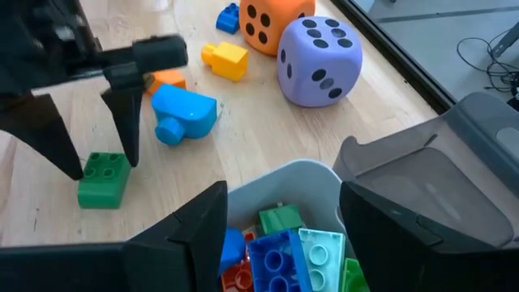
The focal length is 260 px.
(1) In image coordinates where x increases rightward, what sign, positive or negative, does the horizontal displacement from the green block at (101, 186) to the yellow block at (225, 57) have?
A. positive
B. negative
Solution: A.
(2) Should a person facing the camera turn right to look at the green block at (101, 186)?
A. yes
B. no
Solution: A.
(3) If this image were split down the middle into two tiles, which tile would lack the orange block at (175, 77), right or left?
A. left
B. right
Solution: B.
